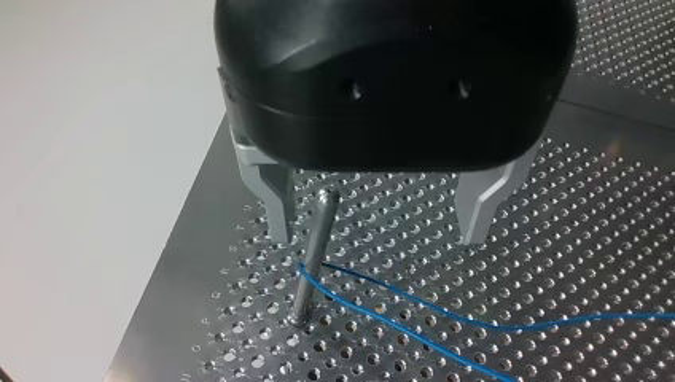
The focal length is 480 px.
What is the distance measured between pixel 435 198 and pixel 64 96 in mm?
353

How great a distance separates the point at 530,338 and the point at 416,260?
0.352 ft

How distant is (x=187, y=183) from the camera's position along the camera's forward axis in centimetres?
41.0

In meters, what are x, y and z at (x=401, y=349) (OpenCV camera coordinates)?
(0.044, 0.107, 0.360)

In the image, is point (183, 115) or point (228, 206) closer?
point (228, 206)

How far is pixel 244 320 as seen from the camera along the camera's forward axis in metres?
0.352

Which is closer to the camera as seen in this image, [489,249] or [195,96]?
[489,249]

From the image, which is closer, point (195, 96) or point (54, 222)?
point (54, 222)

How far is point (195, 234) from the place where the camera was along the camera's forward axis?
38.2cm

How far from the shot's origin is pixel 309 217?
1.341 ft

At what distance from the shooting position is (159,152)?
425 mm

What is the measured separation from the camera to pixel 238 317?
0.352 metres

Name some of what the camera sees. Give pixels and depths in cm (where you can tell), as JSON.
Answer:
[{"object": "blue cable", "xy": [414, 300]}, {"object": "upright metal post", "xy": [312, 255], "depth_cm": 27.3}]

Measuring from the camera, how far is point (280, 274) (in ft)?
1.231

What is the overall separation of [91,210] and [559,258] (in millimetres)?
396

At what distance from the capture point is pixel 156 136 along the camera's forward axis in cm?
43.6

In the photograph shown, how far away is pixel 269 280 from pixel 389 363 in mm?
108

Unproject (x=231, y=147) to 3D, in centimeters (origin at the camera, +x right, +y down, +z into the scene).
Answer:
(-10.0, -5.3, 43.5)
